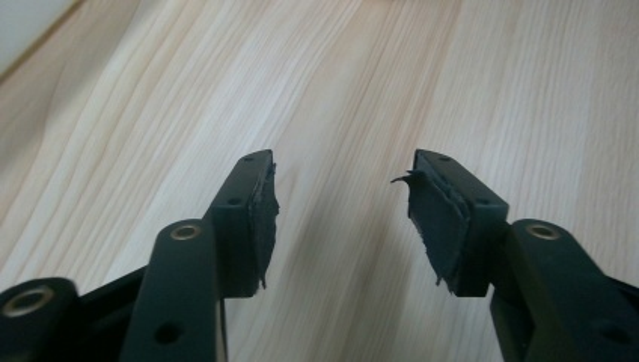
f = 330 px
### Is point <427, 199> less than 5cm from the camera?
No.

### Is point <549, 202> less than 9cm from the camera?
No.

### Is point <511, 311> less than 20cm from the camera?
Yes.

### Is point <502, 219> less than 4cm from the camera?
No.

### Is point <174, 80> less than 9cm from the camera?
No.

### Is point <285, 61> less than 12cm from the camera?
No.

